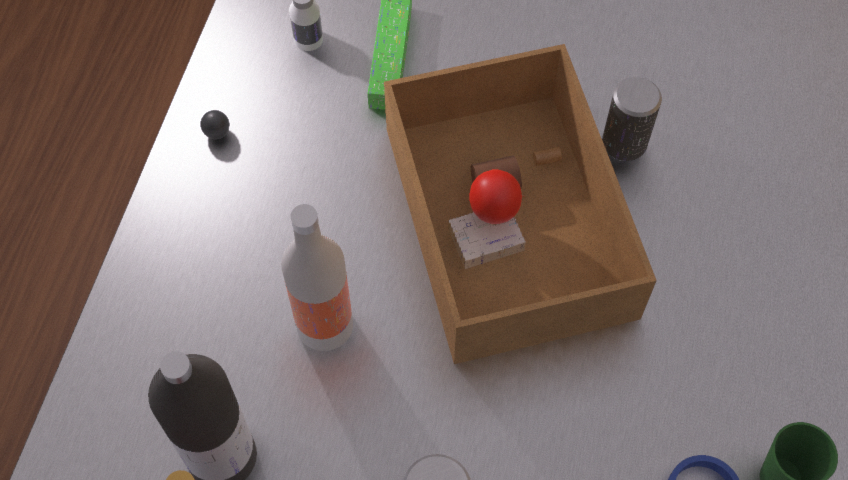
> Distance of the bottle at (316,283) from the lens? (Unit: cm)
I'd say 135 cm.
> Let me know whether the spot at (551,169) is farther from the camera than 100 cm.
yes
> How much distance separates the camera from the box at (389,48)? (Unit: cm)
Roughly 171 cm from the viewpoint.
> which is nearer, the spot at (151,432) or the spot at (404,9)
The spot at (151,432) is nearer the lens.
> Tell me the distance from the viewpoint to the ball at (214,124). (Unit: cm)
I'd say 164 cm.
